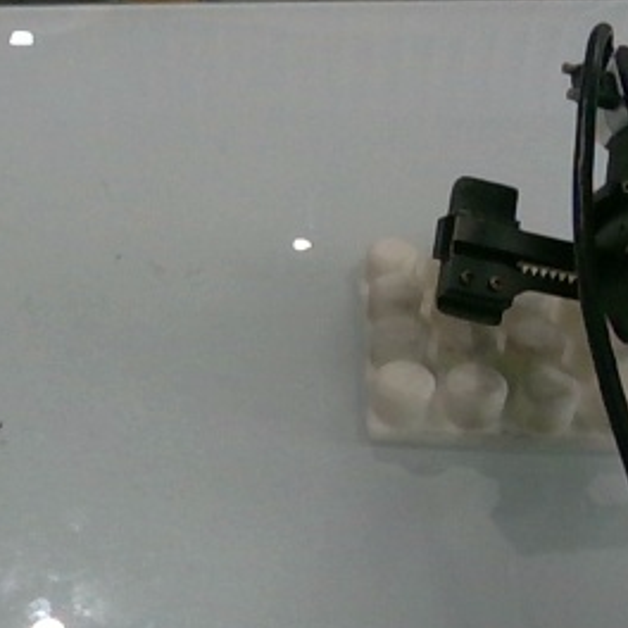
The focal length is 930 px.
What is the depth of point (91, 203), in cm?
60.7
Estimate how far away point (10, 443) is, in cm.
42.2
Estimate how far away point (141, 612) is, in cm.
35.6
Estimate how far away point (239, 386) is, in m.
0.418
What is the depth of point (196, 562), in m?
0.377
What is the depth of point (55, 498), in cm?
41.0
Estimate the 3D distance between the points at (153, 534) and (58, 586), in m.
0.044
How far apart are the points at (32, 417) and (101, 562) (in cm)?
10.0
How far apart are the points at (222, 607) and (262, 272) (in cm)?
17.2
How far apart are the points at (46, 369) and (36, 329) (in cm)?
2.9
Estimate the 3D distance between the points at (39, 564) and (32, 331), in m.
0.147
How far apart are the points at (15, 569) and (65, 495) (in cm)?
4.6
